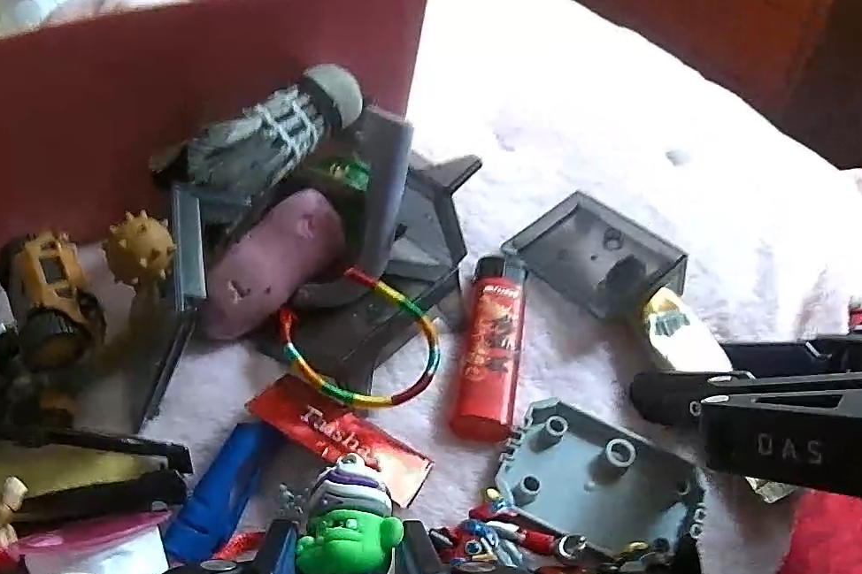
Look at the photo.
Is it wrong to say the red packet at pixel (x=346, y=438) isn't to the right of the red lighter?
no
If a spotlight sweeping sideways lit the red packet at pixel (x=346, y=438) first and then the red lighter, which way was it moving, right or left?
right
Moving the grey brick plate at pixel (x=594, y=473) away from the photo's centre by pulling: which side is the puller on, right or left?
right
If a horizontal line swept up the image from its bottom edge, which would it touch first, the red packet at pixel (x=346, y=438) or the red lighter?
the red packet
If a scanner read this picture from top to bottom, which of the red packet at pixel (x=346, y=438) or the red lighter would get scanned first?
the red lighter
